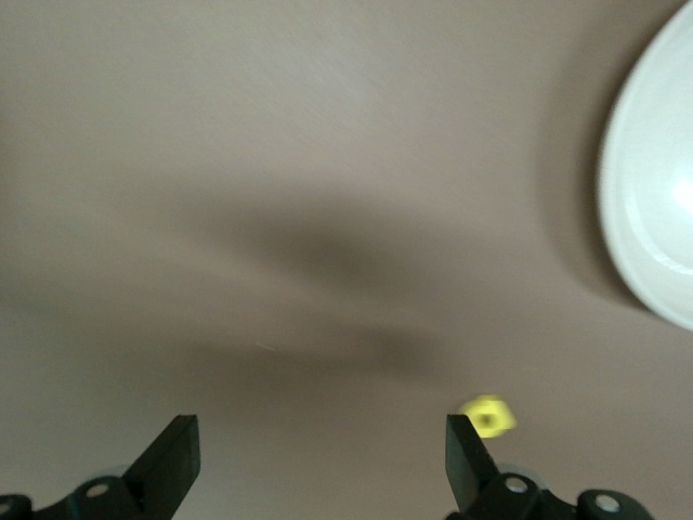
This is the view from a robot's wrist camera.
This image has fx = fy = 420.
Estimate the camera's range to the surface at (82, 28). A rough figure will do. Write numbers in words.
twenty centimetres
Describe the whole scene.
Two black gripper fingers reach in from the bottom of the view over a plain, greyish-beige surface with soft shadows on it. A glossy, pale round dish is partly visible at the right edge. A small yellow object with a dark centre sits by the tip of the right finger.
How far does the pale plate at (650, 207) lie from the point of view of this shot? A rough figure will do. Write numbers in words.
twenty-three centimetres
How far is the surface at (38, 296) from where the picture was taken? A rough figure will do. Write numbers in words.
twenty-three centimetres
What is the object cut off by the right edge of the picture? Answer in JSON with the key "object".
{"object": "glossy white plate or shallow dish"}
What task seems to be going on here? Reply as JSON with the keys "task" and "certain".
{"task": "possibly picking up a small object and placing it on a dish", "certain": false}
